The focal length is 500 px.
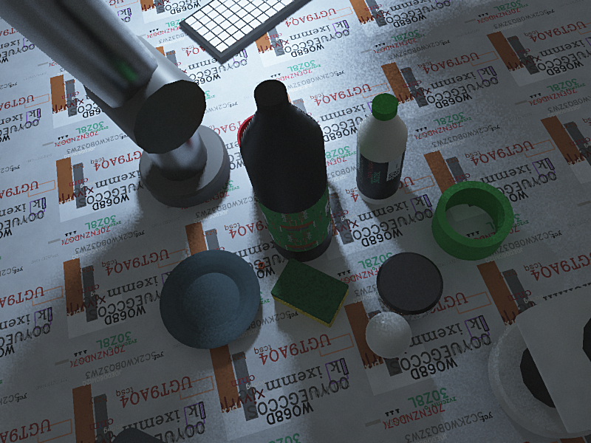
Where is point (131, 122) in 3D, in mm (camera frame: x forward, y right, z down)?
(571, -188, -113)

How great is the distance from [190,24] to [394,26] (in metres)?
0.367

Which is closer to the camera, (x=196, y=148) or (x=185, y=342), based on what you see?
(x=185, y=342)

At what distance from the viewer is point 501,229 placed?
64.4 centimetres

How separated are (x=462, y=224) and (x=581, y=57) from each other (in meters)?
0.366

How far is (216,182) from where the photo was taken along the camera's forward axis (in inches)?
29.35

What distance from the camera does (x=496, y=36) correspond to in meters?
0.844

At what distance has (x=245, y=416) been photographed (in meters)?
0.624

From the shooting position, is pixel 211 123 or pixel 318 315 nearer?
pixel 318 315

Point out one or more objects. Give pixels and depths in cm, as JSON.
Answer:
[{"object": "ball", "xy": [388, 334], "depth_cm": 59.4}, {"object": "bottle", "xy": [380, 151], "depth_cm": 61.0}, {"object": "can", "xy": [408, 285], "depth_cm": 63.8}, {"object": "sponge", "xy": [310, 292], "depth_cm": 65.4}]

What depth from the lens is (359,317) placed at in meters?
0.662

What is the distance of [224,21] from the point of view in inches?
35.54

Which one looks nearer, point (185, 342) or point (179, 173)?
point (185, 342)

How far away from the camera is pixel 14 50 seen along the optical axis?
952 millimetres

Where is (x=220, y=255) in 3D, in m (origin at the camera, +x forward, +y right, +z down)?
(0.707, -0.107, 0.048)

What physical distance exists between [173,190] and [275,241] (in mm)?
184

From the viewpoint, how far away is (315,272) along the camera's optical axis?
0.665 metres

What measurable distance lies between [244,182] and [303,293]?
0.701 feet
